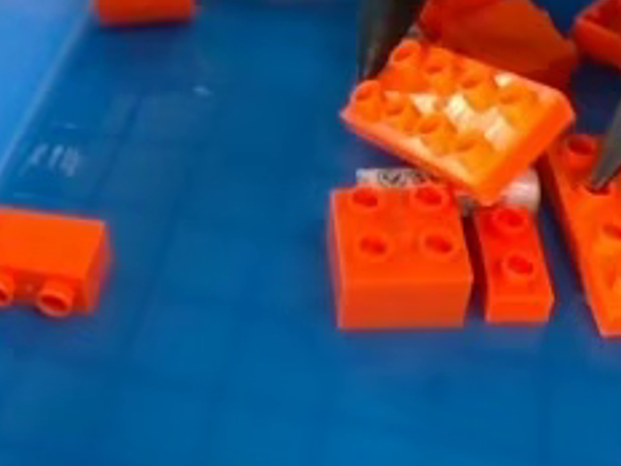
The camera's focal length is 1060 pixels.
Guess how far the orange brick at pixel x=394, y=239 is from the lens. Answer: Looks like 0.244 m.
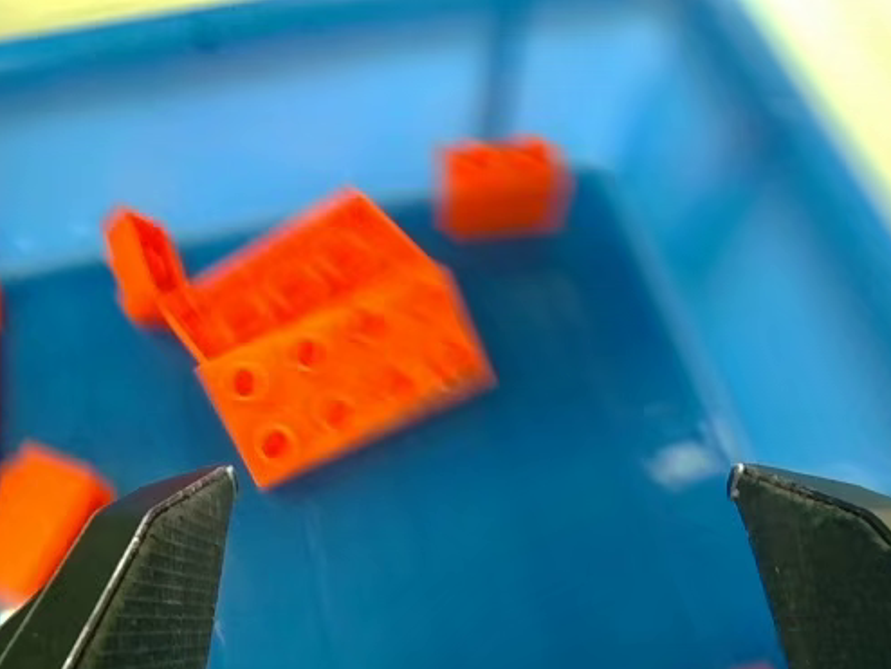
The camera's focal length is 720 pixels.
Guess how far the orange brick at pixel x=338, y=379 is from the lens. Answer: Looks like 0.156 m.
